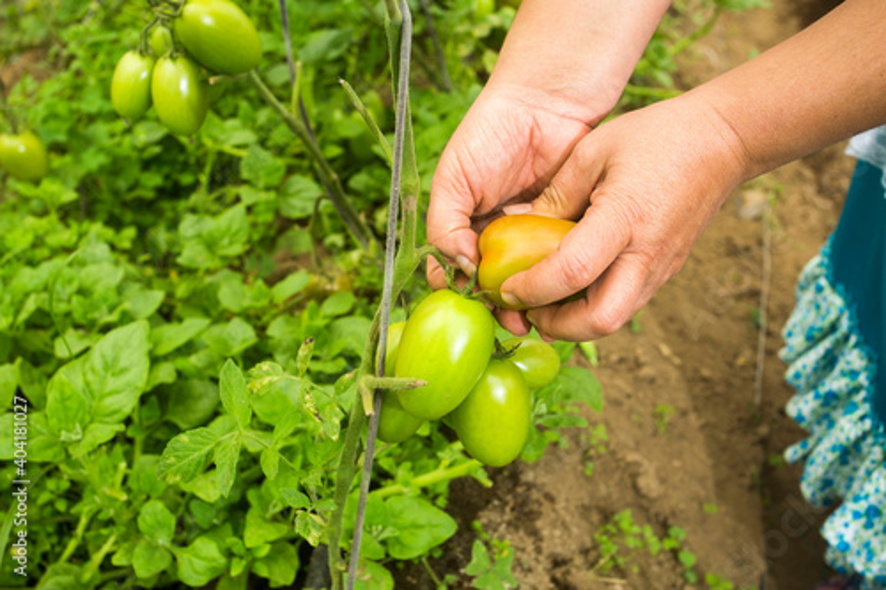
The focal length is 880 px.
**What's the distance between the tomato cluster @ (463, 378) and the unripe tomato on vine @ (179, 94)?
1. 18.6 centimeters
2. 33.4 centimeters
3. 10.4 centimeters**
2. 33.4 centimeters

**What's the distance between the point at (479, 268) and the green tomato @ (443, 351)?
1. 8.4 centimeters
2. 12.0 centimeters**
1. 8.4 centimeters

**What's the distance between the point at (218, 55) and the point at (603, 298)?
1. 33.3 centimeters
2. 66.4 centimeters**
1. 33.3 centimeters

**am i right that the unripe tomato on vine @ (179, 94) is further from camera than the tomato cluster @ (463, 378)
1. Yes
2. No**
1. Yes

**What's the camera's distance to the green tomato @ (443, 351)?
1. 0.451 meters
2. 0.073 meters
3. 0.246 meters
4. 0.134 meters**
1. 0.451 meters

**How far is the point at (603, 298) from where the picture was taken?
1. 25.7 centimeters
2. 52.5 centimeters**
2. 52.5 centimeters

